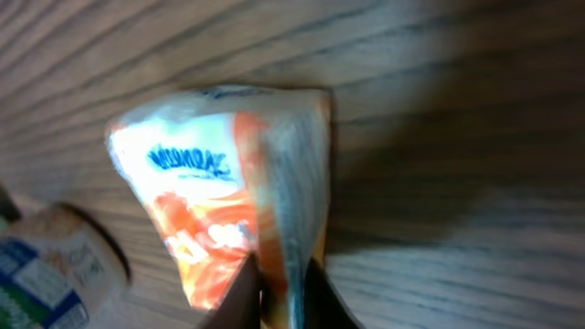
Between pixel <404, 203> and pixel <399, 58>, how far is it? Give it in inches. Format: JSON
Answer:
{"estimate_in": 1.5}
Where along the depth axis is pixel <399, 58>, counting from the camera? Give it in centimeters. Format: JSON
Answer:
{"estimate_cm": 6.6}
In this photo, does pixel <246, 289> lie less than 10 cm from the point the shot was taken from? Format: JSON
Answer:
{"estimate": true}
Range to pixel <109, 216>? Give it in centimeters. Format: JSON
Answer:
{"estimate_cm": 15.0}
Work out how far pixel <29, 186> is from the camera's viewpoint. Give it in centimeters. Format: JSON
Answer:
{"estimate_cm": 17.2}
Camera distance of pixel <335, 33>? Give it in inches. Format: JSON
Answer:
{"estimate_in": 2.7}
